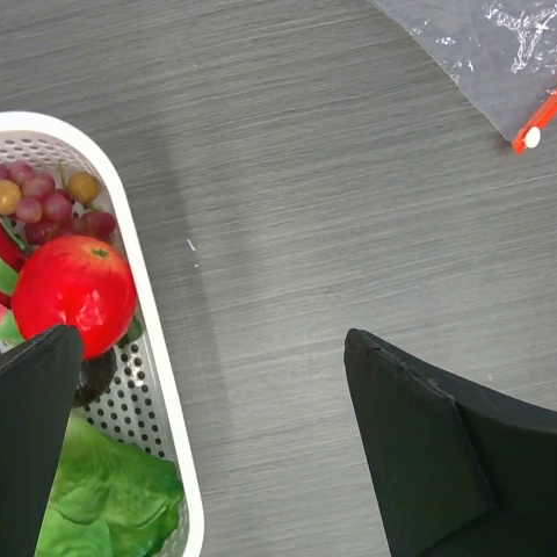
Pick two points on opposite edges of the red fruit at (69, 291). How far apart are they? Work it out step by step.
Physical span ≈ 7.5 cm
Edges: (20, 275), (134, 313)
Apparent span = √((134 - 20)² + (313 - 275)²) = 120 px
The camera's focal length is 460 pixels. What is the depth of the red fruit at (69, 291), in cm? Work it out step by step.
Depth = focal length × physical span / apparent span = 460 × 7.5 / 120 = 28.8 cm
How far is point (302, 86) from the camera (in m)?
0.368
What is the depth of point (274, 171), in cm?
37.3
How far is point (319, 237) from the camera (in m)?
0.376
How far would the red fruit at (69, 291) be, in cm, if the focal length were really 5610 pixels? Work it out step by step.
Depth = focal length × physical span / apparent span = 5610 × 7.5 / 120 = 350.6 cm
